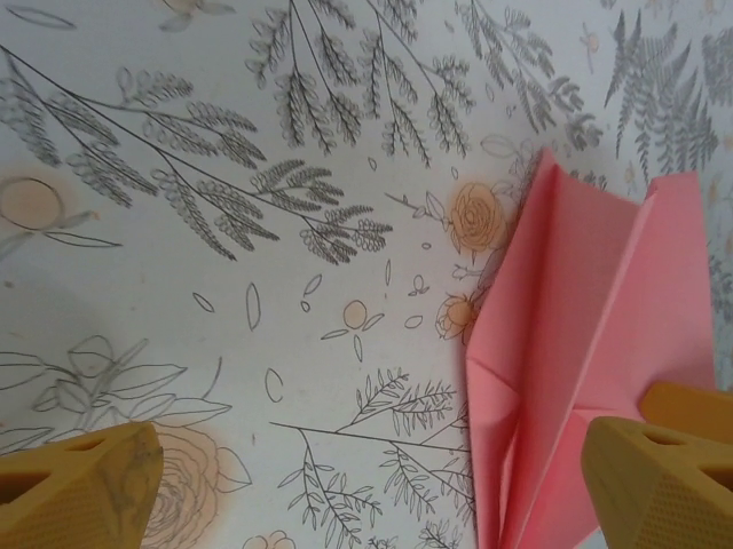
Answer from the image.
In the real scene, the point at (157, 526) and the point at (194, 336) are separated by 2.0 in, point to point.
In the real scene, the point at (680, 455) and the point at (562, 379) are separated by 3.8 in, point to point.
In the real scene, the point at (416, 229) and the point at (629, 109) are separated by 6.4 in, point to point.
